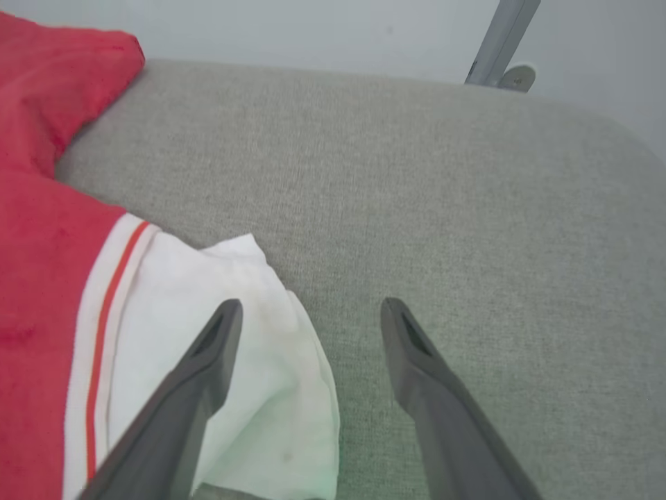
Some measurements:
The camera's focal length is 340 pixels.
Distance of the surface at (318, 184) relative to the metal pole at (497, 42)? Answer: 15.0 inches.
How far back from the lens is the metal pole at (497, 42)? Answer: 17.0 inches.
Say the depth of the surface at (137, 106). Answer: 8.6 inches.
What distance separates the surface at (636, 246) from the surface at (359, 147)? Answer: 7.2 inches.
